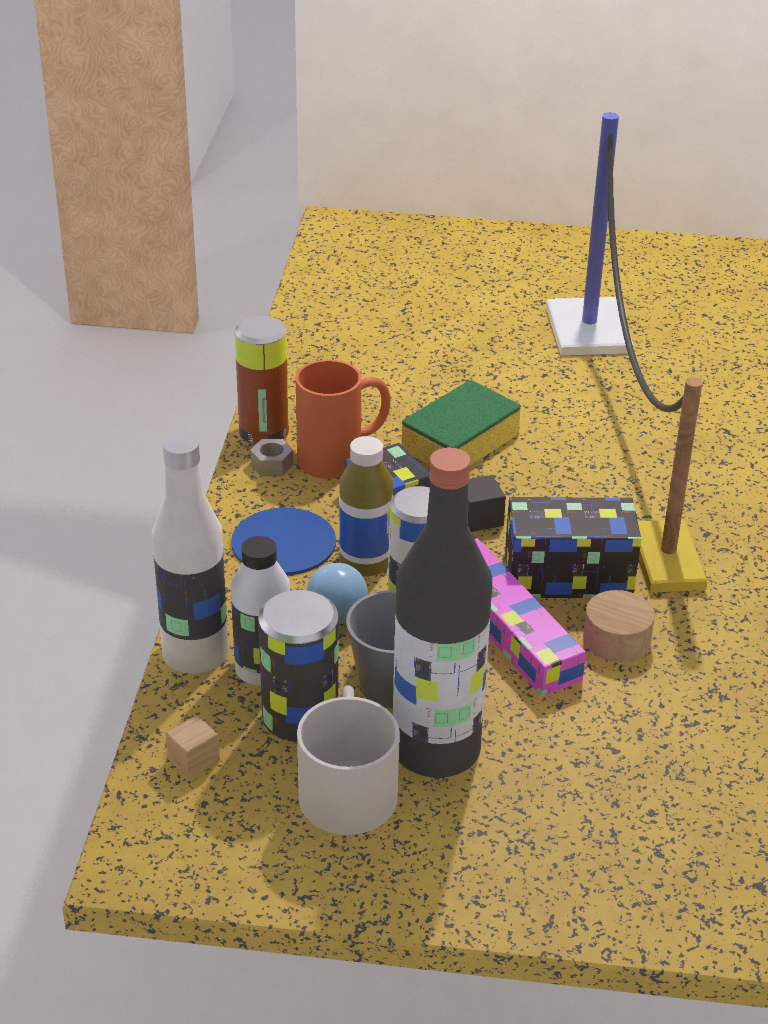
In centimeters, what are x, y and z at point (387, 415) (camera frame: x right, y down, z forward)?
(0.4, -10.1, 177.0)

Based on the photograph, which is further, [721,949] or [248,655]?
[248,655]

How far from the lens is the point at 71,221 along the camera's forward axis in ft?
11.047

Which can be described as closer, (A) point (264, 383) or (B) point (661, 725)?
(B) point (661, 725)

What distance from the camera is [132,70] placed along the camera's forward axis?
10.352 feet

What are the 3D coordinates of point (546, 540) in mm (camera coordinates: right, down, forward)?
(150, 26, 1559)

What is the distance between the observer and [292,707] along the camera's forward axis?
1.415 metres

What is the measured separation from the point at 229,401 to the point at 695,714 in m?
1.948

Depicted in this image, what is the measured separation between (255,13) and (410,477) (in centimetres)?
353.4

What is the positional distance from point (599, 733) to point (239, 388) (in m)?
0.551

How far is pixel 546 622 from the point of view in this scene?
151.9cm

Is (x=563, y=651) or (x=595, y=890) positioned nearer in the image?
(x=595, y=890)

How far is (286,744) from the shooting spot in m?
1.443

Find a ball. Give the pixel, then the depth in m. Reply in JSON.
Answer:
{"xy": [339, 586], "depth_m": 1.531}

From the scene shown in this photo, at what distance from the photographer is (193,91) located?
13.022 feet

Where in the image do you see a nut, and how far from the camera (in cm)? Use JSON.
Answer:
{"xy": [271, 457], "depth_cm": 174.1}

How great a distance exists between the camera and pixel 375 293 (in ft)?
6.723

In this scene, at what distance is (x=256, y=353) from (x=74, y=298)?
6.079ft

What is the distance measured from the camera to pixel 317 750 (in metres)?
1.402
